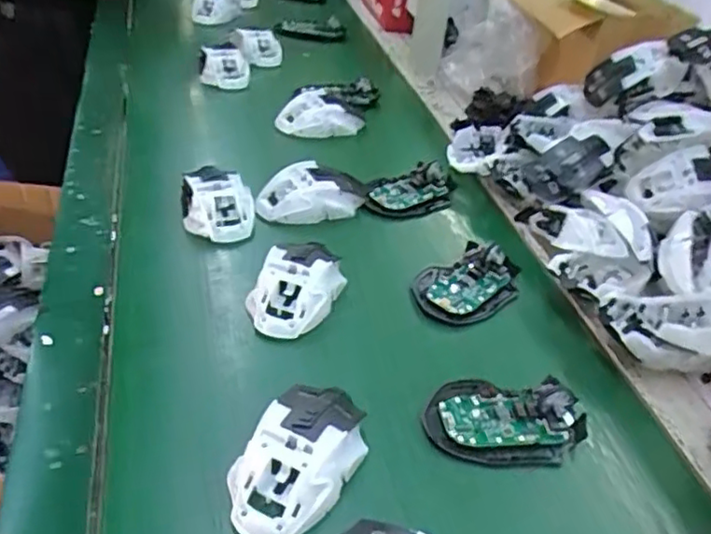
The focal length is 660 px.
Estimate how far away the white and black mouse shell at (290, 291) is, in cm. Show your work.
Endpoints: (250, 291), (342, 290)
Real span ≈ 7.8 cm
Span in pixels = sqrt((342 - 250)^2 + (291 - 290)^2) = 92 px
Distance from the camera = focal length * real span / span in pixels = 660 * 7.8 / 92 = 56.0 cm
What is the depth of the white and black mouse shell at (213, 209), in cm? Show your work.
Endpoints: (217, 168), (217, 243)
Real span ≈ 7.3 cm
Span in pixels = 243 - 168 = 75 px
Distance from the camera = focal length * real span / span in pixels = 660 * 7.3 / 75 = 64.2 cm
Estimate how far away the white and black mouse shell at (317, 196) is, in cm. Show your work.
Endpoints: (255, 199), (365, 199)
Real span ≈ 11.2 cm
Span in pixels = 365 - 255 = 110 px
Distance from the camera = focal length * real span / span in pixels = 660 * 11.2 / 110 = 67.2 cm
